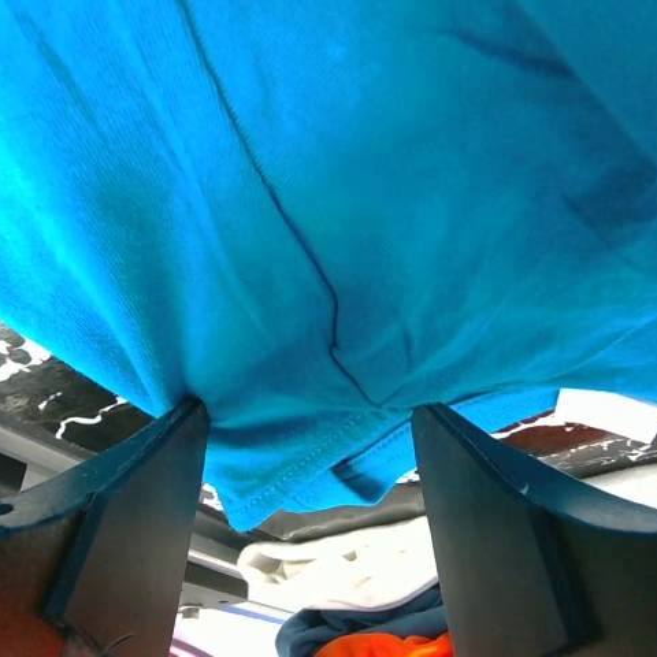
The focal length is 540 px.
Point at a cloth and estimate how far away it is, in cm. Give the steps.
Location: (374, 568)
Edges: (332, 537), (344, 609)
Size in the image = √((344 - 332)² + (609 - 537)²) = 73 px
Actual size ≈ 3.5 cm
Distance = focal length · actual size / size in the image = 540 · 3.5 / 73 = 25.9 cm
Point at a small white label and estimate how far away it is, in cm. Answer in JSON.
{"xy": [608, 411], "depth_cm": 15.7}
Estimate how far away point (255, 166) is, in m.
0.091
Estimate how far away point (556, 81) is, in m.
0.084
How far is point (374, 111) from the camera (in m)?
0.086
